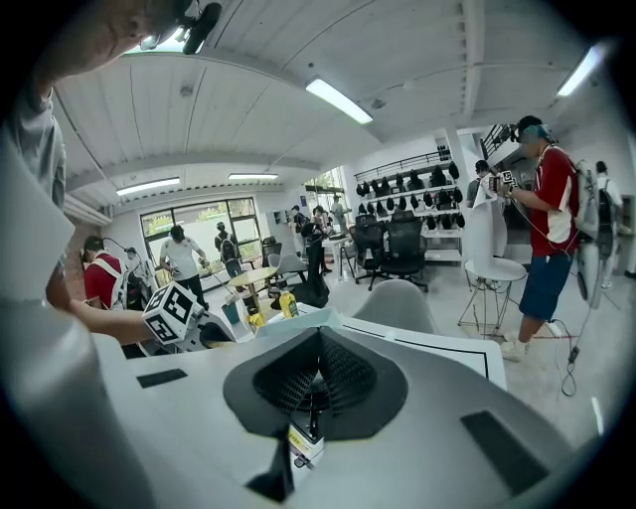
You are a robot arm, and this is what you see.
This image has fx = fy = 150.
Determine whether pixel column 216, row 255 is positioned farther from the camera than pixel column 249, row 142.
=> Yep.
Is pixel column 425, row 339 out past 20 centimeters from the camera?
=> Yep.
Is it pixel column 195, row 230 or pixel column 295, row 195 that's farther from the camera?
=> Pixel column 295, row 195 is the farther one.
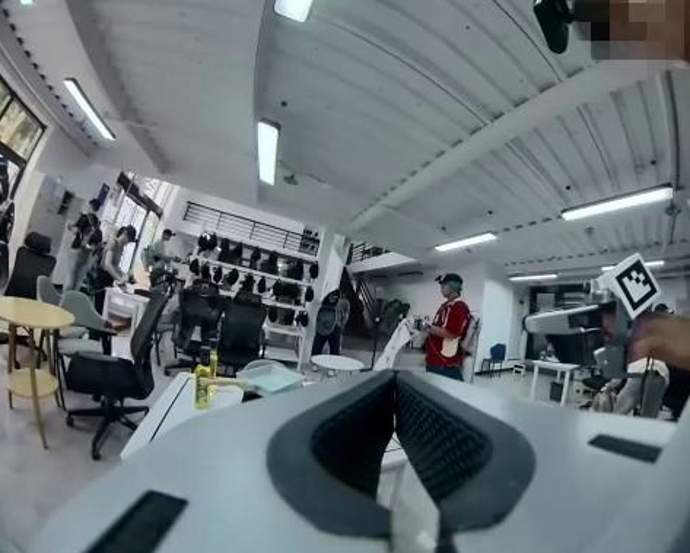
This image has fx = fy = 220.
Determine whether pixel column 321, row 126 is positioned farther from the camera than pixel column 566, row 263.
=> Nope.
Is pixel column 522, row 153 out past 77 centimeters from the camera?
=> Yep.
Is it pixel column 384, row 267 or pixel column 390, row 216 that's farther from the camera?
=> Pixel column 384, row 267 is the farther one.
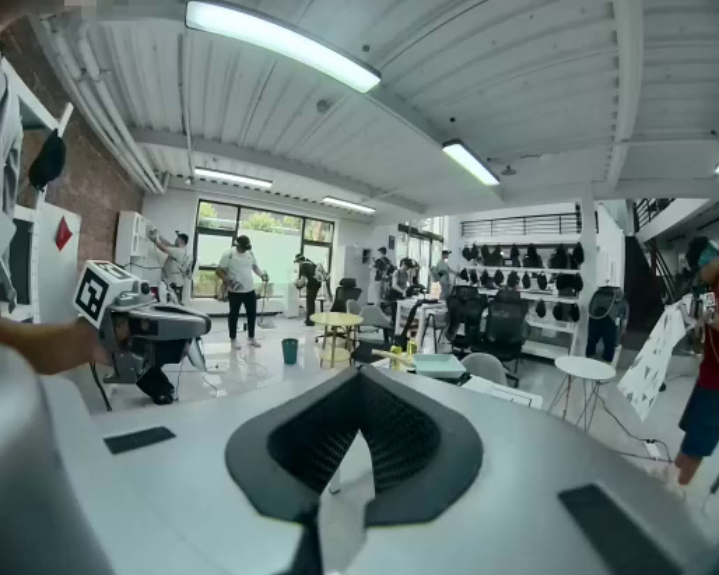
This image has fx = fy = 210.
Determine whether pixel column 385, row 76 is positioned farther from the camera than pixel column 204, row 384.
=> Nope.
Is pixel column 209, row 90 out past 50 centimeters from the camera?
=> Yep.
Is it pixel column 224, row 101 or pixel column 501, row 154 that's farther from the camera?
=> Pixel column 501, row 154 is the farther one.
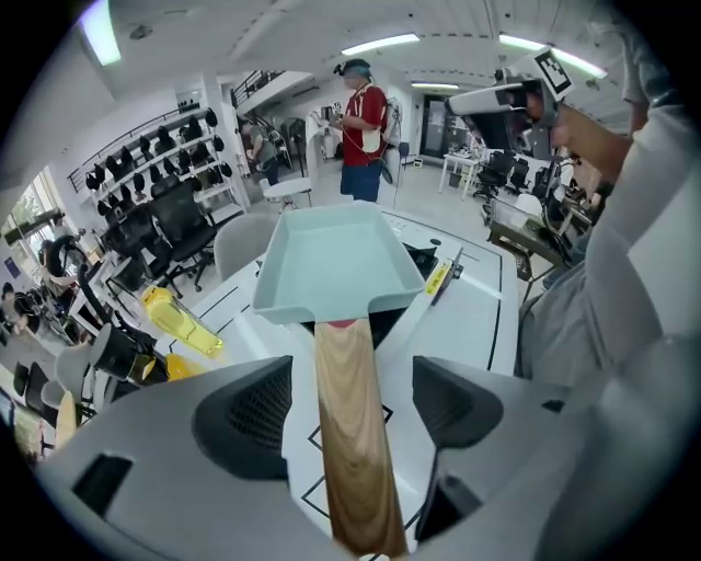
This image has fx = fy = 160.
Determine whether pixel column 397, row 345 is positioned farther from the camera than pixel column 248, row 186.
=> Nope.
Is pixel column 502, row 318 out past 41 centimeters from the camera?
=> Nope.
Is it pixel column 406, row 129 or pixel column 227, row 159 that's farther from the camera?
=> Pixel column 406, row 129 is the farther one.
